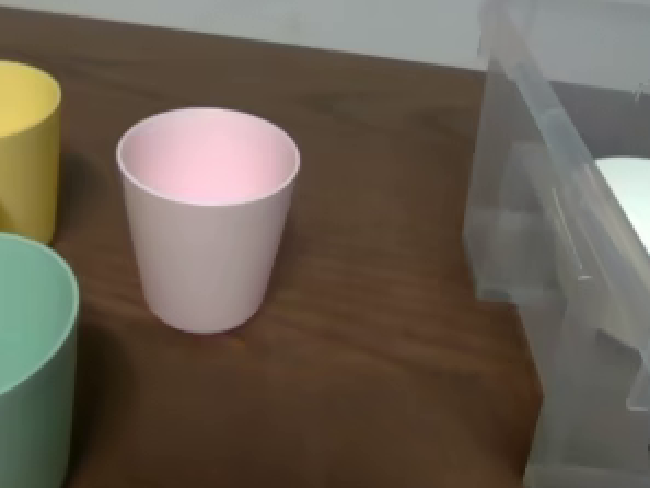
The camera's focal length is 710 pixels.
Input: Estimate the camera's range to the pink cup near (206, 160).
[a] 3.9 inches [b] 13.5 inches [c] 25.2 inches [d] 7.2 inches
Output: b
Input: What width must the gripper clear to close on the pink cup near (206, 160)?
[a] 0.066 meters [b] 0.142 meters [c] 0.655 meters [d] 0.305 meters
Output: a
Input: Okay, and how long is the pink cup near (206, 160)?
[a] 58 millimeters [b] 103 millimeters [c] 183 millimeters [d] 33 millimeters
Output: b
